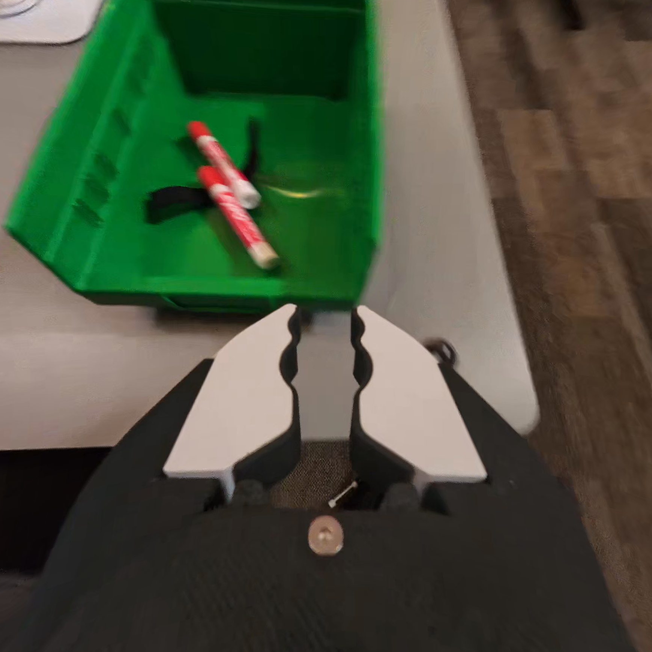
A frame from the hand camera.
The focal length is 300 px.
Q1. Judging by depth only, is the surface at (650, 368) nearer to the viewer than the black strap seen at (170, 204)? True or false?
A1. false

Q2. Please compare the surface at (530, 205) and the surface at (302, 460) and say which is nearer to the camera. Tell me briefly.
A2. The surface at (302, 460) is in front.

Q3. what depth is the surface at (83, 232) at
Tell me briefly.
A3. Its depth is about 21.8 cm.

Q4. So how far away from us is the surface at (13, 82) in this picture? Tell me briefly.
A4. Looks like 35.3 cm.

